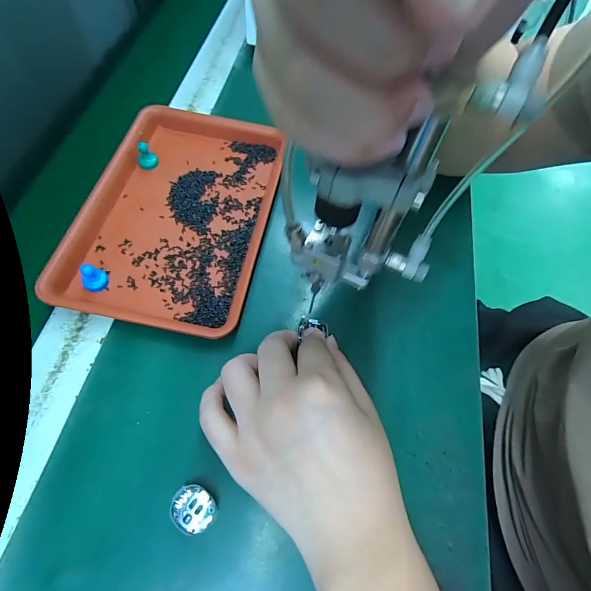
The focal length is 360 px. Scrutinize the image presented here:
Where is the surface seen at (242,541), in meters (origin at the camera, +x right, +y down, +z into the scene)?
(-0.034, 0.155, 0.228)

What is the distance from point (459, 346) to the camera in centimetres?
29.6

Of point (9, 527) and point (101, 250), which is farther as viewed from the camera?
point (101, 250)

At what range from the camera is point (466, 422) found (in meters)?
0.28

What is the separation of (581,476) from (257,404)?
0.663 feet

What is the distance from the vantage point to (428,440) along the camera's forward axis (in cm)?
26.2

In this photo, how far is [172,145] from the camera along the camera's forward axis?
38.1 centimetres

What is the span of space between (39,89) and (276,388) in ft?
4.61

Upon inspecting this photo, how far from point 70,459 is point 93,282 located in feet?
0.43

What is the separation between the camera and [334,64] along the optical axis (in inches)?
3.88

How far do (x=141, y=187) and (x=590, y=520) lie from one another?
1.387 feet

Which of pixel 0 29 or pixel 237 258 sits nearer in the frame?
pixel 237 258

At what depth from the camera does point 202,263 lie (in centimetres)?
31.6

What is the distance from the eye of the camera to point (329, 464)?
0.19m

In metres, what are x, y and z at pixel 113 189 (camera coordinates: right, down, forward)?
(-0.169, -0.098, 0.335)

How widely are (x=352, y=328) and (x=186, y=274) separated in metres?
0.15

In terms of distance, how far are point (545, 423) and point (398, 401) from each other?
0.420 ft

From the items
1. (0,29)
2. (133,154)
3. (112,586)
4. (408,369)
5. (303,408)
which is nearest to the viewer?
(303,408)

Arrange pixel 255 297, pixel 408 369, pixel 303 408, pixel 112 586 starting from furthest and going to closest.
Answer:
pixel 255 297 > pixel 408 369 > pixel 112 586 > pixel 303 408

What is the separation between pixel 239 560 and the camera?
0.22 metres

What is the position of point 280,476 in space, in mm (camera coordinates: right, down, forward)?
(-8, 98, 196)

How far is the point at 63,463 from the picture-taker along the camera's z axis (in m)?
0.24

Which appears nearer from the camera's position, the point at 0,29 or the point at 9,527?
the point at 9,527
